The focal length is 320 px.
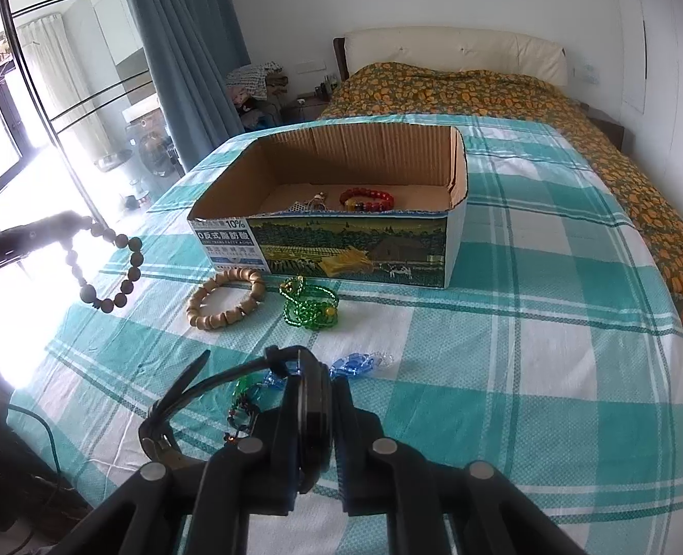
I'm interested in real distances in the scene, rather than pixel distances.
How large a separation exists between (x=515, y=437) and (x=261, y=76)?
257.8 centimetres

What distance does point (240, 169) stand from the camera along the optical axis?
41.2cm

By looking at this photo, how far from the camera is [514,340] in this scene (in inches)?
9.27

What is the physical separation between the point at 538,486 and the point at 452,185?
1.157 ft

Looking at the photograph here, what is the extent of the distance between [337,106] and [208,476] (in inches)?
83.62

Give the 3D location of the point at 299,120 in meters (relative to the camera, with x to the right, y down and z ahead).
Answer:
(-0.322, -1.291, 2.346)

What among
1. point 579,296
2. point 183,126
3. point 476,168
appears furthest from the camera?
point 183,126

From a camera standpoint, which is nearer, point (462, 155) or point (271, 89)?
point (462, 155)

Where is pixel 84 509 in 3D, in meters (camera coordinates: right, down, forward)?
(-0.239, 0.216, 0.158)

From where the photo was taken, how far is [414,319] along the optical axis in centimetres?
27.2

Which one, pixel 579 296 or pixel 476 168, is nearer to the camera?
pixel 579 296

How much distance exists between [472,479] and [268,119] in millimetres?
2536

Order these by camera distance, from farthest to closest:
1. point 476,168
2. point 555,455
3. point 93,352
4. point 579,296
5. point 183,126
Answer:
point 183,126 > point 476,168 > point 93,352 > point 579,296 > point 555,455

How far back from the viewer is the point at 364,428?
80 mm

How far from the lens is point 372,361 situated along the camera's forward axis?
0.242m

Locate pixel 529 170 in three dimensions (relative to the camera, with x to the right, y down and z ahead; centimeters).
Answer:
(30.8, -17.8, 42.8)

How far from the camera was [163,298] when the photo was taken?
1.161 feet

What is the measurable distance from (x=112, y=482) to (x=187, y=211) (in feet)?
1.515

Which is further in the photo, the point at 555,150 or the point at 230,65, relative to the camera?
the point at 230,65

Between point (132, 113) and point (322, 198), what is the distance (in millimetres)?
2793

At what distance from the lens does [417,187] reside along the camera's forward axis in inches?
16.52

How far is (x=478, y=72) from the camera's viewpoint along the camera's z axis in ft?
5.492

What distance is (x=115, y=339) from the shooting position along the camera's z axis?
0.315 meters
